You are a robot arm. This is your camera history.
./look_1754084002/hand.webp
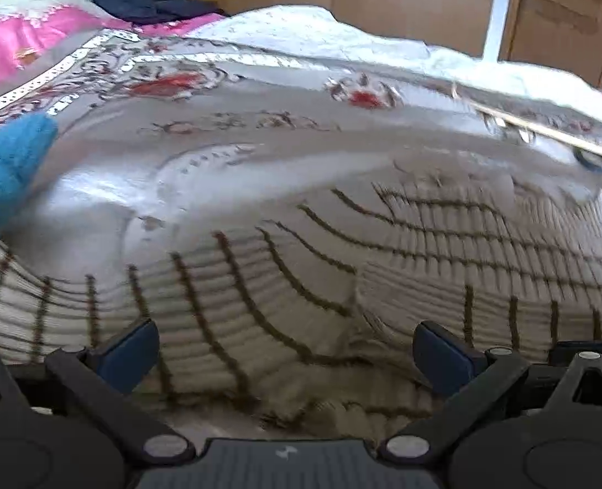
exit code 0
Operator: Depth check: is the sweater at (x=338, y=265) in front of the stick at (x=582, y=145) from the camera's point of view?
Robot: yes
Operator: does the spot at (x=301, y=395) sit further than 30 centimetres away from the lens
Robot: no
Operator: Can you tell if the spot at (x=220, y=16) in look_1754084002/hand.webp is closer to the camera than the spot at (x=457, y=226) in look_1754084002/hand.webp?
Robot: no
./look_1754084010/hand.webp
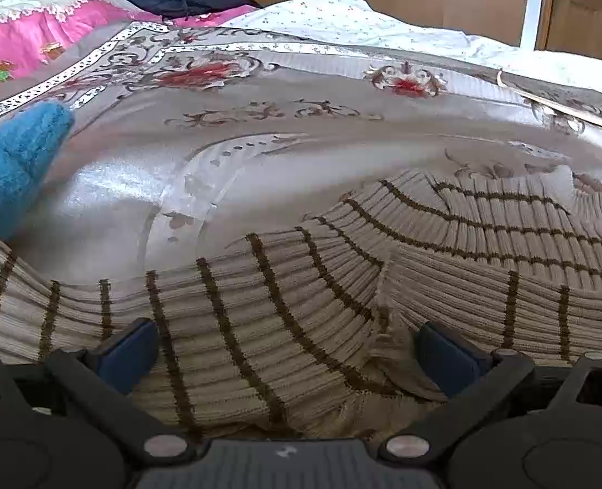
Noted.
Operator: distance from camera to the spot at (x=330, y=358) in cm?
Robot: 14.4
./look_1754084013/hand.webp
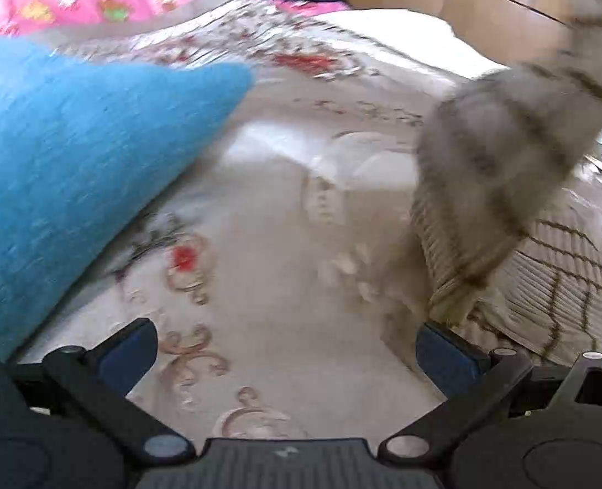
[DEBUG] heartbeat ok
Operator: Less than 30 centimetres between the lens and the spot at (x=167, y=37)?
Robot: no
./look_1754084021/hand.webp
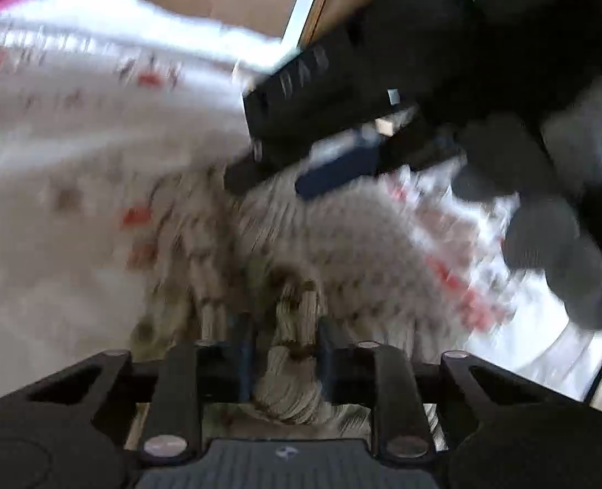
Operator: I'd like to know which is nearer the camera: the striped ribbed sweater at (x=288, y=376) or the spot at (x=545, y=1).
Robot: spot at (x=545, y=1)
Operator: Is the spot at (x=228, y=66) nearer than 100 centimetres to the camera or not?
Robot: yes
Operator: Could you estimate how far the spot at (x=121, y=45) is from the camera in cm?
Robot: 55.3
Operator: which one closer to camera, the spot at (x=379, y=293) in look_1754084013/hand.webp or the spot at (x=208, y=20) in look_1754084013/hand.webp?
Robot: spot at (x=379, y=293) in look_1754084013/hand.webp
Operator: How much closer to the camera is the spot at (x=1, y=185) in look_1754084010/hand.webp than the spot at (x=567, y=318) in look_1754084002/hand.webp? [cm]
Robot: 4.3
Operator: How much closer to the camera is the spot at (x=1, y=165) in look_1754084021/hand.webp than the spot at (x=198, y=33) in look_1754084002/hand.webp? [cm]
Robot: 55.9
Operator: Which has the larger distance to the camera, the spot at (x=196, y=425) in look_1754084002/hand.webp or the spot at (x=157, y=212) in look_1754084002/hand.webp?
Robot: spot at (x=157, y=212) in look_1754084002/hand.webp
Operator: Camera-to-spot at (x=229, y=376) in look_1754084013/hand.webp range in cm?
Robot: 15.9
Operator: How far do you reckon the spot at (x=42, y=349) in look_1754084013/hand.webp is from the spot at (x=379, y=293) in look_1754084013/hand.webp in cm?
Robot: 16.6
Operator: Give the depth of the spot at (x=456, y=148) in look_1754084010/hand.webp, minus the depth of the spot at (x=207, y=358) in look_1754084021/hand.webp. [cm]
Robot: 20.7
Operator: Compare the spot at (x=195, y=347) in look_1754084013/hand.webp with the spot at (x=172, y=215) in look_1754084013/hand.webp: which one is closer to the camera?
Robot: spot at (x=195, y=347) in look_1754084013/hand.webp
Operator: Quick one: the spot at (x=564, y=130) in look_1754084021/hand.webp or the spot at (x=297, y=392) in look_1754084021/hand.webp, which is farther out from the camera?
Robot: spot at (x=297, y=392) in look_1754084021/hand.webp
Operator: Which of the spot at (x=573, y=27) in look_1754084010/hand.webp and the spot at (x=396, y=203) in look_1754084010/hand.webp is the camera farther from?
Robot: spot at (x=573, y=27) in look_1754084010/hand.webp
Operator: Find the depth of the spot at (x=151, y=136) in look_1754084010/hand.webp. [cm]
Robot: 29.4
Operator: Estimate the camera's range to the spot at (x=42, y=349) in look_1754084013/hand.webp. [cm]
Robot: 14.2
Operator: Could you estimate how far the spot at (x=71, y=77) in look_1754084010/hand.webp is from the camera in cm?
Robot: 48.5
